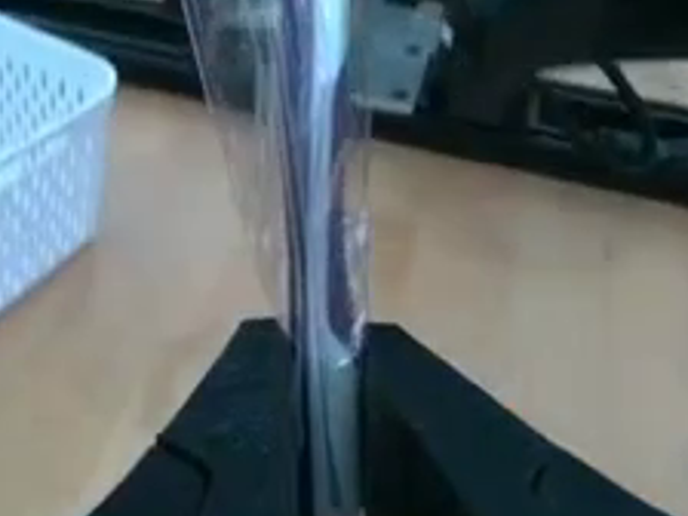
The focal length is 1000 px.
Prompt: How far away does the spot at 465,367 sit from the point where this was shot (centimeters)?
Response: 43.2 centimeters.

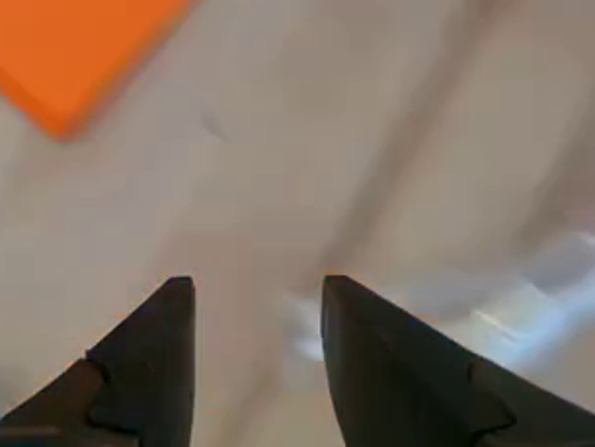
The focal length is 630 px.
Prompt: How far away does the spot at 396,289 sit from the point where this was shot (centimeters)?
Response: 20.6 centimeters.

